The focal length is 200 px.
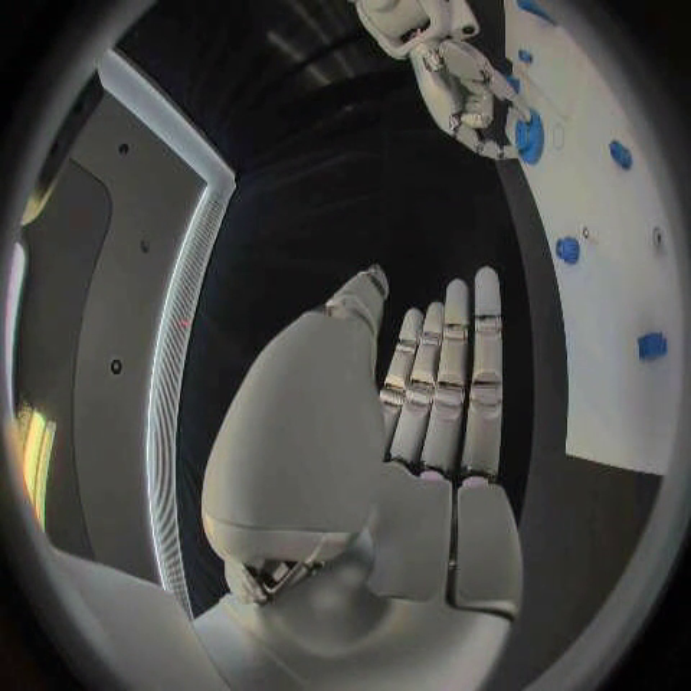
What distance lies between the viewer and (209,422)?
62.9cm

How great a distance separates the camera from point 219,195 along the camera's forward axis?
93.8 cm

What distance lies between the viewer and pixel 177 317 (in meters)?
0.793

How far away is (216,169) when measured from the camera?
3.018ft

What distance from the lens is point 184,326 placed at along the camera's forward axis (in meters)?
0.813

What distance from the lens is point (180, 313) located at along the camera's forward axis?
803 millimetres
